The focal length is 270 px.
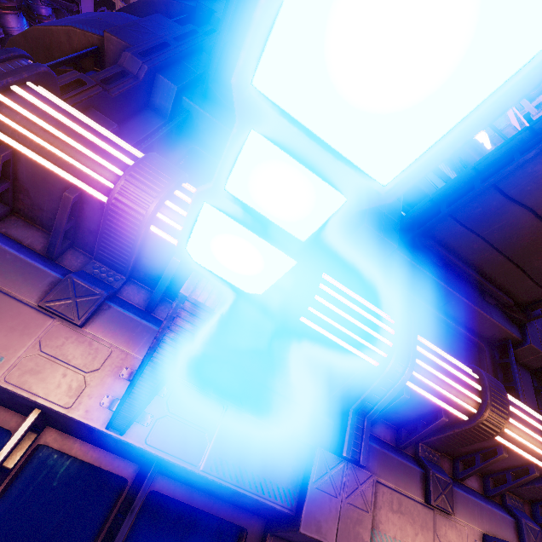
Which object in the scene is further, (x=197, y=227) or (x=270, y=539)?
(x=270, y=539)

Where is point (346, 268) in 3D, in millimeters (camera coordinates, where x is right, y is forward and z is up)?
(1492, 5403, 56)

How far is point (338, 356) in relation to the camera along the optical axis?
3352 mm

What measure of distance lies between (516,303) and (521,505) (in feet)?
13.9

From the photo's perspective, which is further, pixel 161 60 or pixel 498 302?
pixel 498 302

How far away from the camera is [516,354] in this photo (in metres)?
6.58

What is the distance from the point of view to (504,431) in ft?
12.0

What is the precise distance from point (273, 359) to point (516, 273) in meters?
6.12

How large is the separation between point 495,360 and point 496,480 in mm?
2997

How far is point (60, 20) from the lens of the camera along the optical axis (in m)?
5.02

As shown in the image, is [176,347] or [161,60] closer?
[176,347]

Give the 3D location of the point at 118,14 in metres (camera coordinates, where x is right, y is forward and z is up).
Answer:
(-2.92, 5.24, 4.92)

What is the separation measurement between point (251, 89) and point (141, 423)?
9.82 feet

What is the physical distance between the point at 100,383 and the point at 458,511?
4.76m

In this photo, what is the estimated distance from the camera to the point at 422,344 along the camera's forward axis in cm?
352

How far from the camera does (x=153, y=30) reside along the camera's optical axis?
15.9 ft

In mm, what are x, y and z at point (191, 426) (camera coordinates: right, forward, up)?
(-796, 2717, -1554)

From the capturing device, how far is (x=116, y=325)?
280cm

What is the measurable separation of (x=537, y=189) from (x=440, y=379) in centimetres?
406

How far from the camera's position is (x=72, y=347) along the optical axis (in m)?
2.57

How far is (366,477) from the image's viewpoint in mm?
3152

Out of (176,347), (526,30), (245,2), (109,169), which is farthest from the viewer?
(245,2)

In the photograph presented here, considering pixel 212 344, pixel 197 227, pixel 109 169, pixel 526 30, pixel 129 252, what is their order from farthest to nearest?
pixel 212 344 > pixel 129 252 > pixel 109 169 > pixel 197 227 > pixel 526 30
